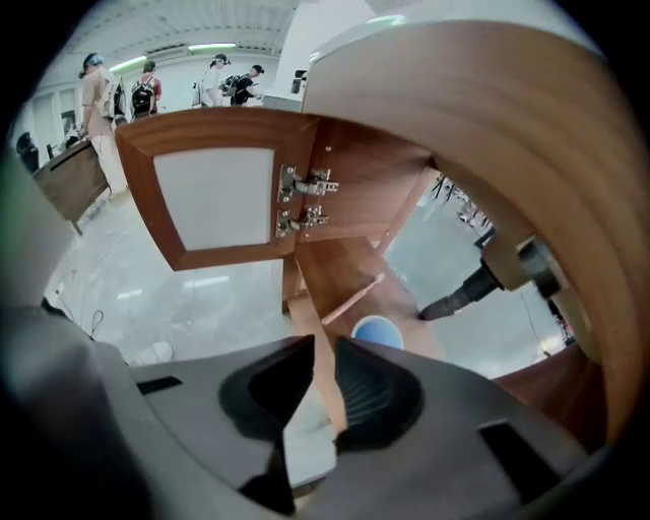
Check which of the blue cup at (379, 332) and the shelf at (341, 269) is farther from the camera. The shelf
How far off is the wooden rail at (304, 315) from the shelf at (341, 269)? Round it. Approx. 12 in
Can you tell if the spot at (429, 182) is more than 10 in away from the camera? (Y/N) Y
Distance from the blue cup at (379, 332) to the spot at (283, 316)? Round it. Approx. 21 in
Is the wooden rail at (304, 315) more distant from the camera than 30 in? (Y/N) N
